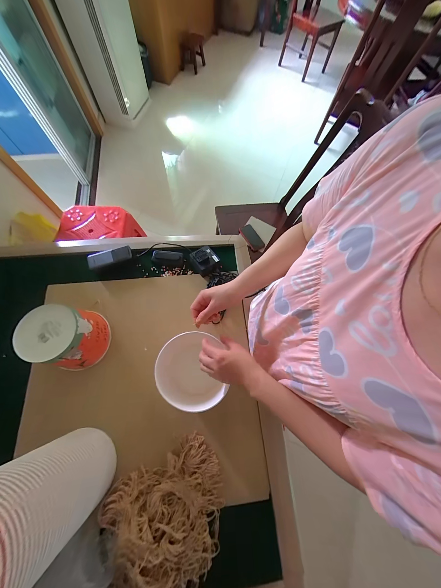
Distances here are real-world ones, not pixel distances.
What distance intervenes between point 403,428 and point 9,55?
232.7cm

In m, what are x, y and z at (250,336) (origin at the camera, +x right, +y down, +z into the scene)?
(0.085, 0.122, 0.565)

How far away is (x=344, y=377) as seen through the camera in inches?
9.02

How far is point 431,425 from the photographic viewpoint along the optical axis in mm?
167

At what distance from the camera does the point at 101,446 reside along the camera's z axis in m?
0.446

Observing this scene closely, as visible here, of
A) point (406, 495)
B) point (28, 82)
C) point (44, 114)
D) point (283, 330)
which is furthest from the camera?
point (44, 114)

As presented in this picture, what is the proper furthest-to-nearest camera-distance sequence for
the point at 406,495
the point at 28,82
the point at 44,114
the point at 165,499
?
1. the point at 44,114
2. the point at 28,82
3. the point at 165,499
4. the point at 406,495

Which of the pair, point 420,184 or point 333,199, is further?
point 333,199

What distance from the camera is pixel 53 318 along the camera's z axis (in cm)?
46.0

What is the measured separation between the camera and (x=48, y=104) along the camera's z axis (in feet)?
4.823

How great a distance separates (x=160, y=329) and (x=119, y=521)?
400 mm

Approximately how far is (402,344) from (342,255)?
0.114 meters

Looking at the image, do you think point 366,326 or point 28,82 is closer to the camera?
point 366,326

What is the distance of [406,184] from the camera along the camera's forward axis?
19.3 cm

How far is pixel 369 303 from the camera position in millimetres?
212

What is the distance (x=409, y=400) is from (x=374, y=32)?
7.995ft

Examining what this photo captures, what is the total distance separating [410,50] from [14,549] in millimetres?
2825

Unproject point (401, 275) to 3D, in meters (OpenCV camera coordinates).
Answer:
(0.169, -0.018, 0.185)

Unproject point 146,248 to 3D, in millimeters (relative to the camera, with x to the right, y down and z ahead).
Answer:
(-257, -159, 687)

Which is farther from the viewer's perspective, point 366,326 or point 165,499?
point 165,499

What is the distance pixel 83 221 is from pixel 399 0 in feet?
7.534

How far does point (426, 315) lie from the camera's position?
171 millimetres

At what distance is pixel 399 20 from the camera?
129.3 centimetres
